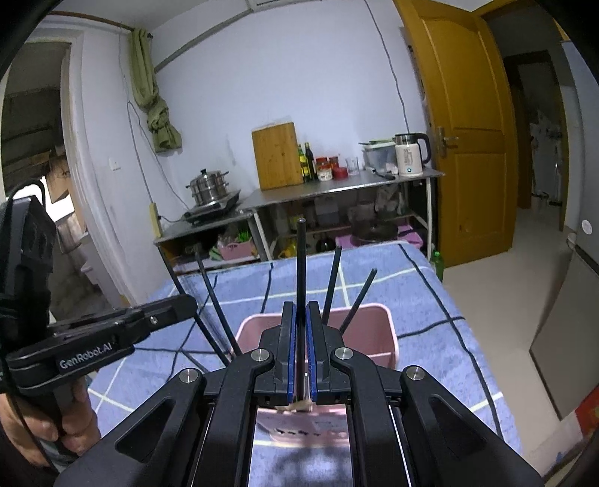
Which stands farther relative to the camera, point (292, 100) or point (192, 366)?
point (292, 100)

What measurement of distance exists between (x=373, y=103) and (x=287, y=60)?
0.677 metres

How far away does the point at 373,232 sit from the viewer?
4.390 ft

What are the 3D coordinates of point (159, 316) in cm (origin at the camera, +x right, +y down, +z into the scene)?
(-8.9, 4.1, 12.5)

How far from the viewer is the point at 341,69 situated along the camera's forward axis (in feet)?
3.917

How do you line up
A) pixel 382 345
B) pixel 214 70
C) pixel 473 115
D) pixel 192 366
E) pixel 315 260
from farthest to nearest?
1. pixel 214 70
2. pixel 473 115
3. pixel 315 260
4. pixel 192 366
5. pixel 382 345

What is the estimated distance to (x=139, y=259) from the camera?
1.186m

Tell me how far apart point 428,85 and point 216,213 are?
1478 millimetres

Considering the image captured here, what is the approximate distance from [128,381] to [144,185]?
4.476 ft

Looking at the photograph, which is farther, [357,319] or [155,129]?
[155,129]

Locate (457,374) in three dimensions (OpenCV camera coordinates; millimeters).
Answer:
(209, 159, 216)

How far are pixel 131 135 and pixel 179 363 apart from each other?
60.68 inches

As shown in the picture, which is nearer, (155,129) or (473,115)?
(473,115)

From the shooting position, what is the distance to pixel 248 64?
3.974ft

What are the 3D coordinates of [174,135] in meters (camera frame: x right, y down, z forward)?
(-0.935, -0.881, 1.406)

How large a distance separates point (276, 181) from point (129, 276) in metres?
1.155

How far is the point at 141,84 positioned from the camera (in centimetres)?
101.1

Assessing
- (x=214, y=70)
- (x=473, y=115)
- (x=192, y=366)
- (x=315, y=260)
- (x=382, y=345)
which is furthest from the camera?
(x=214, y=70)

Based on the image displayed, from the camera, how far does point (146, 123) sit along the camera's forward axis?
49.34 inches

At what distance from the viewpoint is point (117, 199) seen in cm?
102.6

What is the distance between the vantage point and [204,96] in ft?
4.328

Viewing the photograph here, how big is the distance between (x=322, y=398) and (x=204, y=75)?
1928 mm

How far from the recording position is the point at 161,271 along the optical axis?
1.377 meters
